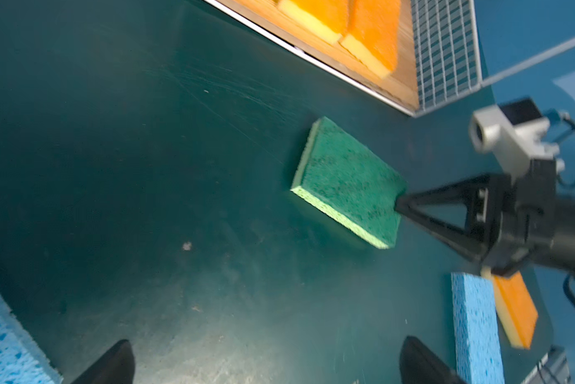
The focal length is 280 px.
Which of the blue sponge at column 480, row 365 and the green sponge at column 344, row 180 sits nearer to my fingertips? Reply in plain English. The green sponge is nearest.
where's the orange sponge at column 314, row 1 from the tool tip, lateral vertical and depth
Answer in centimetres. Reply in plain English. 4.1 centimetres to the right, 10.7 centimetres up and 21.8 centimetres forward, relative to the hand.
